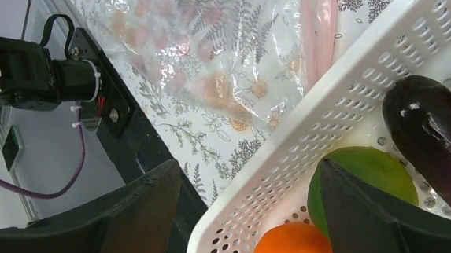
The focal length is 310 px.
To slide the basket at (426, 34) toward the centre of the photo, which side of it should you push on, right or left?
right
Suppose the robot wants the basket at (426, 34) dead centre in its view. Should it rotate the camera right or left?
right
